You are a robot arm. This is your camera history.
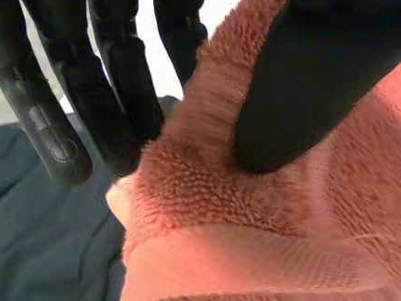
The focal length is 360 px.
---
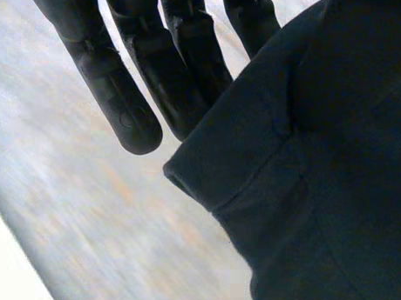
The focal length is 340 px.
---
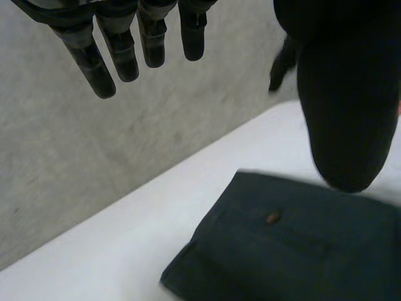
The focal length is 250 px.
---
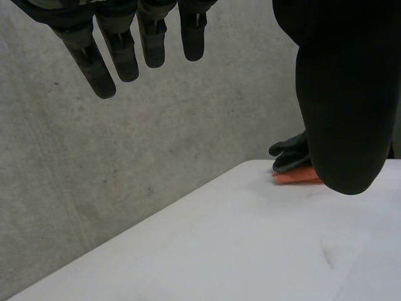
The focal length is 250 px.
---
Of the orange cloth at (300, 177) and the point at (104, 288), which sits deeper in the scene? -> the orange cloth at (300, 177)
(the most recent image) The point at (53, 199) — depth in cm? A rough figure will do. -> roughly 59cm
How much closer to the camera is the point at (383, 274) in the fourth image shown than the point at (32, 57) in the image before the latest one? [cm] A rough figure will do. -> 20cm
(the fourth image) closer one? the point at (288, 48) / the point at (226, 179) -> the point at (226, 179)
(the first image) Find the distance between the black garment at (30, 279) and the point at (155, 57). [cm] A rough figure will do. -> roughly 32cm
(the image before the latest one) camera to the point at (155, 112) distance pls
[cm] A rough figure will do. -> roughly 68cm
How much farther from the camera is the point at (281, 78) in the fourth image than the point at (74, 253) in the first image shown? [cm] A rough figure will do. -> 90cm
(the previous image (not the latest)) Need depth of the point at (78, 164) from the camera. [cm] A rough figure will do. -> roughly 59cm
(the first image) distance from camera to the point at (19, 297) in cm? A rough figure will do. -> roughly 26cm
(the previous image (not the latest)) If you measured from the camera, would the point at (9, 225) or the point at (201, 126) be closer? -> the point at (9, 225)
